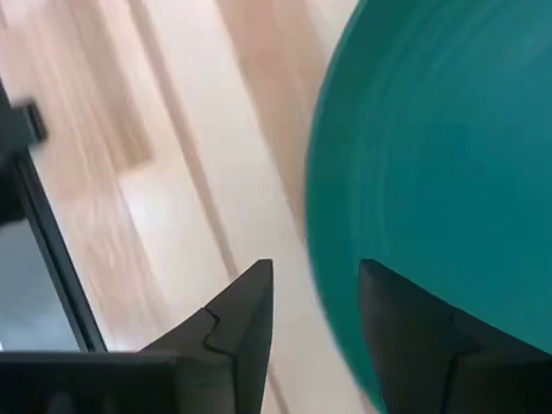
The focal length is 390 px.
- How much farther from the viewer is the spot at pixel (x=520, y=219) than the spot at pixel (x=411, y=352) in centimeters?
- 7.7 cm.
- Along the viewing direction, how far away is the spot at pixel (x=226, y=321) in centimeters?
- 6.9 cm.
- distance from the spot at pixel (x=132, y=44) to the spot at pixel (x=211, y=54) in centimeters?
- 4.7 cm.
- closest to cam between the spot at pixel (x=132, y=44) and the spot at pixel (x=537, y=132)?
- The spot at pixel (x=537, y=132).
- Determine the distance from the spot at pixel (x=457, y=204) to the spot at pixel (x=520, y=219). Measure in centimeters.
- 2.4 cm.
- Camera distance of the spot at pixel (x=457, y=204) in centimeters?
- 15.4 cm.
